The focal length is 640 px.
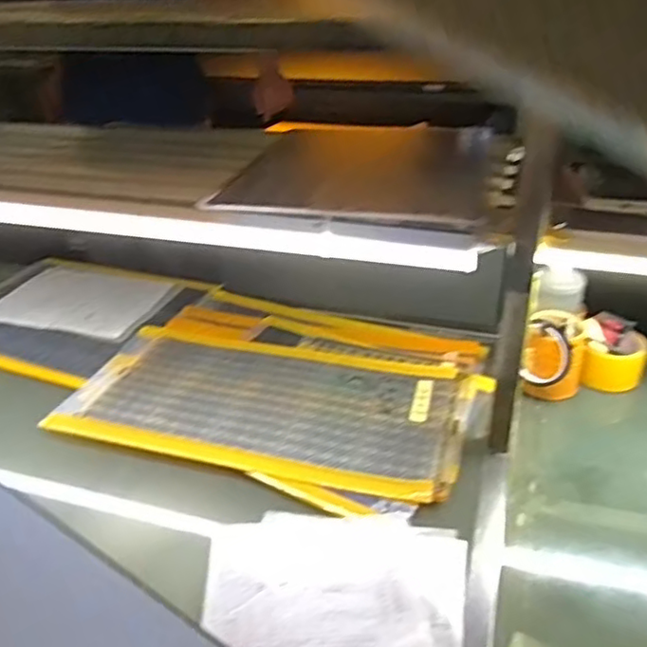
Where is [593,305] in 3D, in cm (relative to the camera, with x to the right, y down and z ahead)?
(41.1, -2.8, 97.8)

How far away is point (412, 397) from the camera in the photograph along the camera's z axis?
0.918 m

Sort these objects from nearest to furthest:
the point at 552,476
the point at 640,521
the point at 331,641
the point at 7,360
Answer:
1. the point at 331,641
2. the point at 640,521
3. the point at 552,476
4. the point at 7,360

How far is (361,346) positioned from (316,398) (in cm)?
17.6

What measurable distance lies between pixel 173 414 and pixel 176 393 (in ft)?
0.169

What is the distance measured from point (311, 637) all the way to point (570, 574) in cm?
63.5

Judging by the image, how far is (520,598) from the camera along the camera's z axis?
0.645m

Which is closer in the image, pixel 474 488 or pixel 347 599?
pixel 347 599

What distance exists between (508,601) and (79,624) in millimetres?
563

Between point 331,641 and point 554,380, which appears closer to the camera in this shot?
point 331,641

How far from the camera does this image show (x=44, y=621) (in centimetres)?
83.4

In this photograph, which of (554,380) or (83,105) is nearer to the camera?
(554,380)

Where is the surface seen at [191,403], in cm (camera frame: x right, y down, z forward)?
(-18.8, 11.4, 91.4)

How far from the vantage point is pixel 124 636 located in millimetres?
870

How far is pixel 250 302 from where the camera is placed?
1.203 metres

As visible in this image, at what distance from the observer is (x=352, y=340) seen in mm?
1087

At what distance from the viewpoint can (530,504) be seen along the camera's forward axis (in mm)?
766

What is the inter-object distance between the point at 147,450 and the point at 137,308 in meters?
0.380

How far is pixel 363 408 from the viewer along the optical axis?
2.968 ft

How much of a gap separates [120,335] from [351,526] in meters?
0.567

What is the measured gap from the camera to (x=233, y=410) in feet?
2.932

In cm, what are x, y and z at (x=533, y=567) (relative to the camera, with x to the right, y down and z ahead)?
(35.0, 40.7, 107.1)

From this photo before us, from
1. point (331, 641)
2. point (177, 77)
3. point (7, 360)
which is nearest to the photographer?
point (331, 641)
